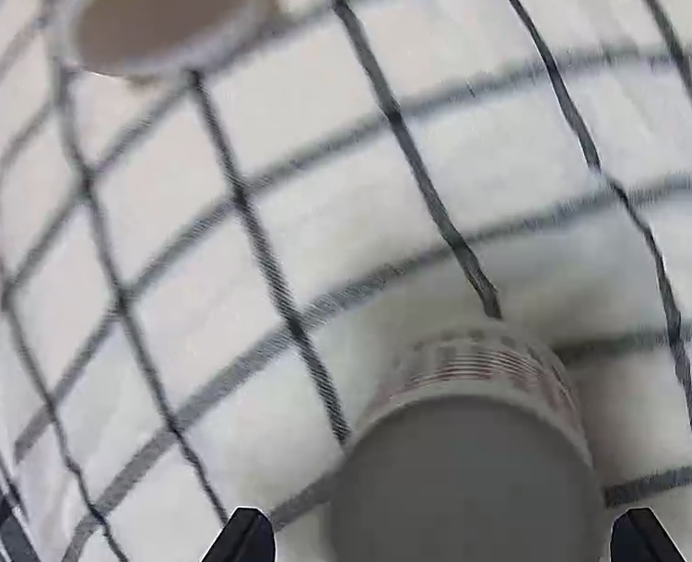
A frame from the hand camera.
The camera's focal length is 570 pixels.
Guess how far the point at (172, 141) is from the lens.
233 millimetres

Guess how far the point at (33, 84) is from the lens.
253 millimetres

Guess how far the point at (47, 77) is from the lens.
251 millimetres

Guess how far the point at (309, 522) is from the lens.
214 millimetres

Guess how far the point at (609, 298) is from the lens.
191 millimetres

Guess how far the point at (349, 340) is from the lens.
213 millimetres

